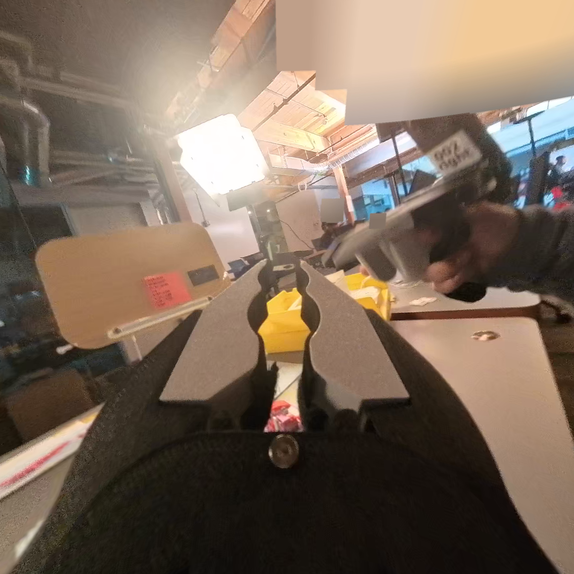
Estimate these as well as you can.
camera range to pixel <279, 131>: 15.8ft
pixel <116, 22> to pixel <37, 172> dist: 5.4ft
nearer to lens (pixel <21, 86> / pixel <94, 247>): pixel <94, 247>
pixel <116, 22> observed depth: 6.6ft
